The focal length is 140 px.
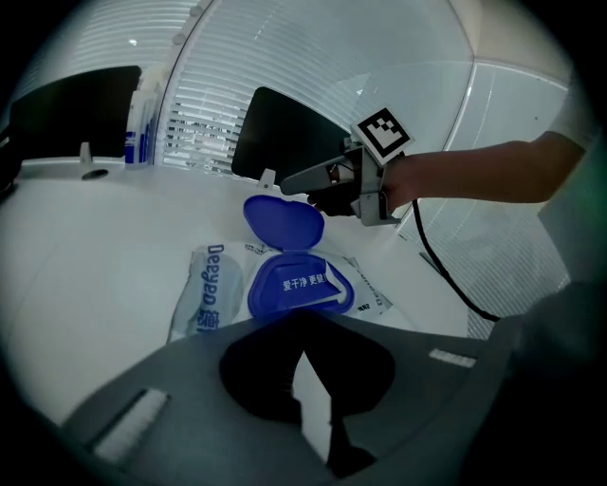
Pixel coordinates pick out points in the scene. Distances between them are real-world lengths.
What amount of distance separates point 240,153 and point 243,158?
16 millimetres

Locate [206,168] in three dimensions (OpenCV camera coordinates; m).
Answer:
(-0.268, -0.201, 0.327)

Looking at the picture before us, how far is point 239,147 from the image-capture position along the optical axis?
303 mm

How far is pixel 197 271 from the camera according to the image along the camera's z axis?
102 mm

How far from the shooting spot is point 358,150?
15.1 centimetres

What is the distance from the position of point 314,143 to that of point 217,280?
41.4 cm

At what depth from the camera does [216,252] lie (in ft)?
0.394

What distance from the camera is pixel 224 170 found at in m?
0.345

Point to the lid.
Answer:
(283,221)

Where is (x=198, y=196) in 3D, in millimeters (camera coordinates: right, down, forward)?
(-188, -80, 218)

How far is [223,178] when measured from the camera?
335 millimetres

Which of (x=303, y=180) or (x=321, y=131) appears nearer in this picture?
(x=303, y=180)

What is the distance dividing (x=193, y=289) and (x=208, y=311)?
22 millimetres

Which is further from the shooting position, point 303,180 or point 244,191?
point 244,191

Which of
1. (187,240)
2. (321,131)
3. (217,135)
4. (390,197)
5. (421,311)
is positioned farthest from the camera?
(321,131)

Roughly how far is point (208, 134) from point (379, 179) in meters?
0.419

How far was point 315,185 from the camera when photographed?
0.604ft

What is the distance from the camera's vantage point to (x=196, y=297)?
0.087 metres

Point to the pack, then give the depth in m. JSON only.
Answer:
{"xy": [213, 295], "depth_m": 0.095}
